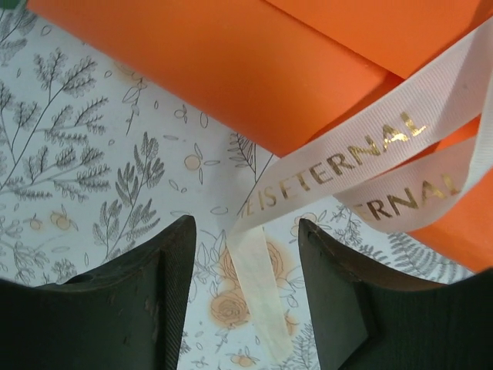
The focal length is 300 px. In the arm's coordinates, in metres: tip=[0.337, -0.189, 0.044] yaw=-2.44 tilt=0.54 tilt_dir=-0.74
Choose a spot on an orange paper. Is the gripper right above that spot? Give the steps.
Orange paper: pixel (281, 69)
Going straight down, the gripper lands at: (251, 198)
Offset right in the picture ≈ 0.015 m
Offset up in the picture ≈ 0.071 m
Picture right, in the arm's axes = (cos(yaw), sin(yaw)) = (cos(-2.44), sin(-2.44)) = (-0.764, -0.645)
Picture up, in the arm's axes = (-sin(yaw), cos(yaw)) = (0.645, -0.764)
Move = offset right × picture right + offset up × picture up = 0.015 × (-0.764, -0.645) + 0.071 × (0.645, -0.764) = (0.034, -0.064) m
New position = tip + move = (0.337, -0.189) + (0.034, -0.064) = (0.371, -0.253) m
Length of the move = √(0.034² + (-0.064)²) = 0.072 m
Lined up (within 0.02 m)? 0.072 ≥ 0.02, so no
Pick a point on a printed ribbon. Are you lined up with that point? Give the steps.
Printed ribbon: pixel (432, 104)
Going straight down, the gripper lands at: (251, 198)
Offset right in the picture ≈ 0.067 m
Offset up in the picture ≈ 0.059 m
Picture right, in the arm's axes = (cos(yaw), sin(yaw)) = (cos(-2.44), sin(-2.44)) = (-0.764, -0.645)
Picture up, in the arm's axes = (-sin(yaw), cos(yaw)) = (0.645, -0.764)
Move = offset right × picture right + offset up × picture up = 0.067 × (-0.764, -0.645) + 0.059 × (0.645, -0.764) = (-0.013, -0.088) m
New position = tip + move = (0.337, -0.189) + (-0.013, -0.088) = (0.324, -0.277) m
Length of the move = √((-0.013)² + (-0.088)²) = 0.089 m
Lined up (within 0.02 m)? 0.089 ≥ 0.02, so no
